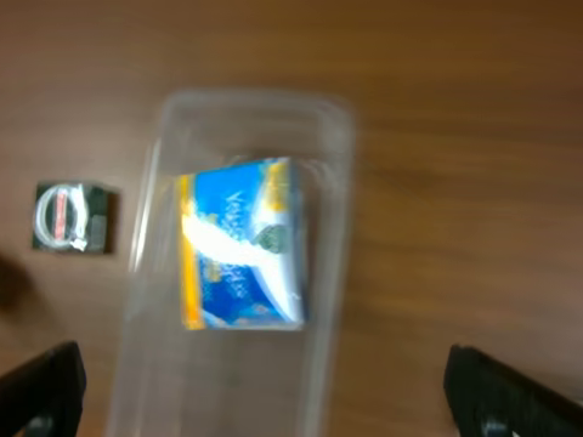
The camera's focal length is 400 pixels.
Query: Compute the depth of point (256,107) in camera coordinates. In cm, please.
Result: ~37.5 centimetres
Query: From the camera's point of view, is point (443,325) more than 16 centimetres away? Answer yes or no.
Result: yes
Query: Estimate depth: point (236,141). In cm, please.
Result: ~37.4 centimetres
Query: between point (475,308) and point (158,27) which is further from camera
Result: point (158,27)
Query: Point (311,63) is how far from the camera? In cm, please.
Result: ~37.4 centimetres
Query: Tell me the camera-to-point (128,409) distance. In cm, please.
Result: ~35.4 centimetres
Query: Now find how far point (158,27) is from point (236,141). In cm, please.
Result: ~15.5 centimetres
